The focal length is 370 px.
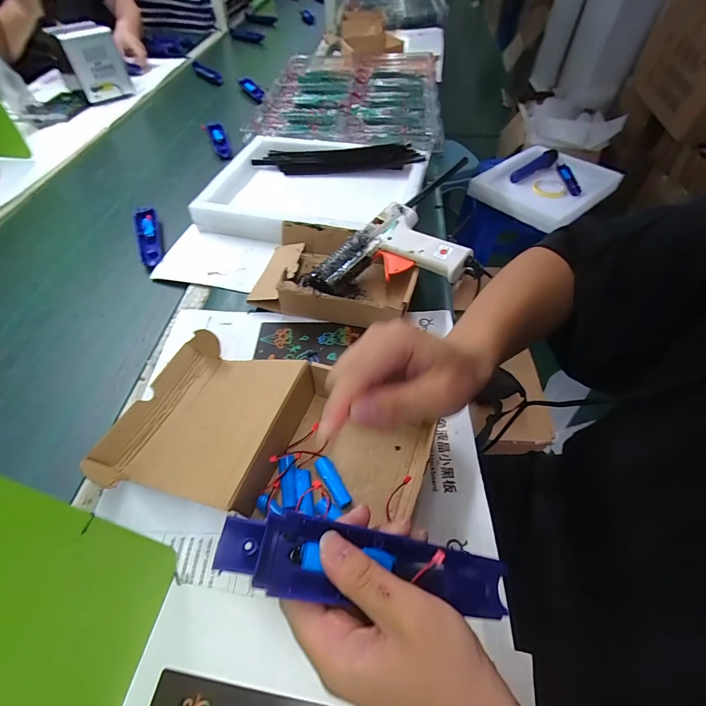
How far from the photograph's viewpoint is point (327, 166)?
0.679 metres

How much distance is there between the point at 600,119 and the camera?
1458 mm

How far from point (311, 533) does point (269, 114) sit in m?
0.911

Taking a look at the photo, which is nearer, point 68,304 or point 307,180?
point 68,304

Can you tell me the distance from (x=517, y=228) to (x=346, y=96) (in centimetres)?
58.9

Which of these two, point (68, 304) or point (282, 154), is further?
point (282, 154)

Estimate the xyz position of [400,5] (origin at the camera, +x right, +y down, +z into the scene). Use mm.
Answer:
(158, -1160, 1231)

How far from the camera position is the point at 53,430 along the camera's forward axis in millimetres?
419

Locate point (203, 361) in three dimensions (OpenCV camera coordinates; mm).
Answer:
(-181, 10, 446)

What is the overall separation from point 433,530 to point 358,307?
25.5 centimetres

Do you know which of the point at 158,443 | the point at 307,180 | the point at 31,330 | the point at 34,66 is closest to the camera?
the point at 158,443

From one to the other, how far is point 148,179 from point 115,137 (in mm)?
159

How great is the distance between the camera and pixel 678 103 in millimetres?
1209

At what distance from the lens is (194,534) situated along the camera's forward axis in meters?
0.336

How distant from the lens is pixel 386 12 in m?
1.199

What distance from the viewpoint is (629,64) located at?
1485mm

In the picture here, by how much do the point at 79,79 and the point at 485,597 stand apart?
1283mm

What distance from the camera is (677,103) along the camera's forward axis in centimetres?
120.9

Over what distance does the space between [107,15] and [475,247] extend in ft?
4.466

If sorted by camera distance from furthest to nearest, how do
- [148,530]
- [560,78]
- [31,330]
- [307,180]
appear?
1. [560,78]
2. [307,180]
3. [31,330]
4. [148,530]

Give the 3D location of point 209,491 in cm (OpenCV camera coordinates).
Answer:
(-12.5, 12.0, 32.1)

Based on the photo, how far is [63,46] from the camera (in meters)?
0.822

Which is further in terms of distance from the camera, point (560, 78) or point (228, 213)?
point (560, 78)
